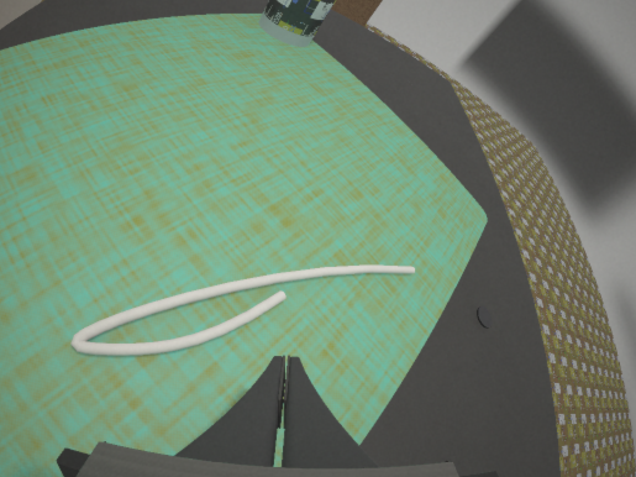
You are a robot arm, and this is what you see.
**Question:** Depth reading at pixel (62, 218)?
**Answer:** 0.147 m.

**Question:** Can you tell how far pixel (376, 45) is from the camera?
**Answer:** 0.510 m.

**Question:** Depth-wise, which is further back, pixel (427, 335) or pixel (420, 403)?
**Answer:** Pixel (427, 335).

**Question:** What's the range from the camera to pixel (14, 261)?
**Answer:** 0.124 m.

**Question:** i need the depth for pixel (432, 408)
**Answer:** 0.200 m.

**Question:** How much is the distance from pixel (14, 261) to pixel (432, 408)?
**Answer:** 0.241 m.

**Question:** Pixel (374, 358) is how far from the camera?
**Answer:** 0.198 m.

